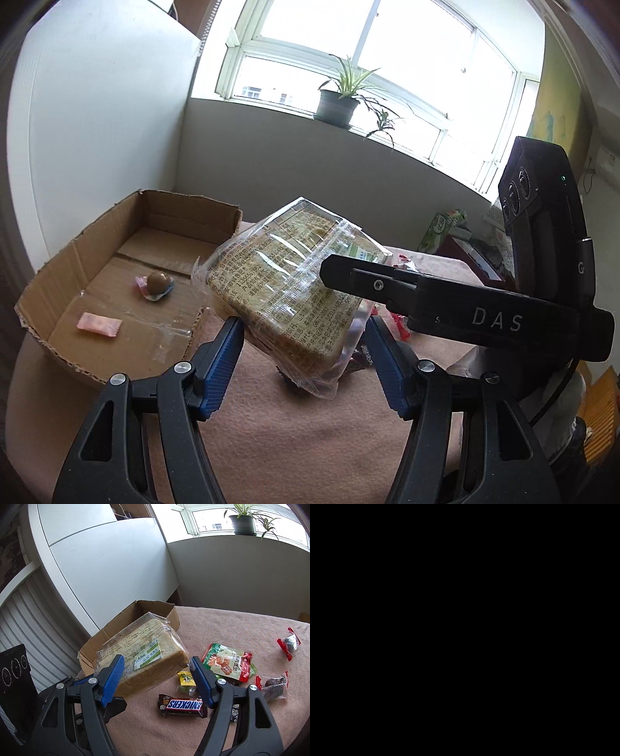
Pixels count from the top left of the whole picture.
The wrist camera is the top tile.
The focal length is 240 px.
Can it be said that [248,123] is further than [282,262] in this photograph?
Yes

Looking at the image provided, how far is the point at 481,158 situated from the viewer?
1650mm

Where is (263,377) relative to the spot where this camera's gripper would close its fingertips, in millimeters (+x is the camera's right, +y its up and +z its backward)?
(-37, -71, -59)

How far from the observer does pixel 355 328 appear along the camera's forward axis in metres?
0.122

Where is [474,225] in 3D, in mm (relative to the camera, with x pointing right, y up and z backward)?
(943, 180, -1089)

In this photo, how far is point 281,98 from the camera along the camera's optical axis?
4.095 feet

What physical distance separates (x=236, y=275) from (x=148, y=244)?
0.242 m

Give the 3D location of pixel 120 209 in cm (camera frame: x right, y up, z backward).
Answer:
(-23.8, 6.1, -23.3)

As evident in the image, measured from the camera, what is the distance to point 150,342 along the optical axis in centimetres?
17.1

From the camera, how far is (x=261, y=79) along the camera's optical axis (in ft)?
3.767

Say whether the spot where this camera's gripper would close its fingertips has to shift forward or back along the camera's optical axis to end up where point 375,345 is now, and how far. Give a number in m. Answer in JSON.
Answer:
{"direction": "back", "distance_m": 0.034}

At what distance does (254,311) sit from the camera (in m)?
0.103

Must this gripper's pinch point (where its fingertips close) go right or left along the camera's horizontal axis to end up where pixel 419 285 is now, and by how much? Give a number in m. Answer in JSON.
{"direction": "right", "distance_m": 0.037}

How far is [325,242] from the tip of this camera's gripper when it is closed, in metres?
0.047

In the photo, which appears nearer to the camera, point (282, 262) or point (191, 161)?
point (282, 262)

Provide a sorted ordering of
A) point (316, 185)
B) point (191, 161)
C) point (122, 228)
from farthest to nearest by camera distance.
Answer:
1. point (316, 185)
2. point (191, 161)
3. point (122, 228)

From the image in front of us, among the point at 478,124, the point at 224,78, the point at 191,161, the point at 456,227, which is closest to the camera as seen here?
the point at 191,161

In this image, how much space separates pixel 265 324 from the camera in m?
0.101

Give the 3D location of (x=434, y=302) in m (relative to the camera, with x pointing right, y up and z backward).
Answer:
(0.041, -0.014, -0.067)

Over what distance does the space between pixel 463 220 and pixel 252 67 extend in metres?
1.451

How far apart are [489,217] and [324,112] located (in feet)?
3.555

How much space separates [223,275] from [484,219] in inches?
57.14

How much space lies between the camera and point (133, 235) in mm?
274

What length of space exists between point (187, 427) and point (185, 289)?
0.217 m

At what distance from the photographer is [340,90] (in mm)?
651

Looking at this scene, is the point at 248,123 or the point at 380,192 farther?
the point at 380,192

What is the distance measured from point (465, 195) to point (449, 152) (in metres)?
0.943
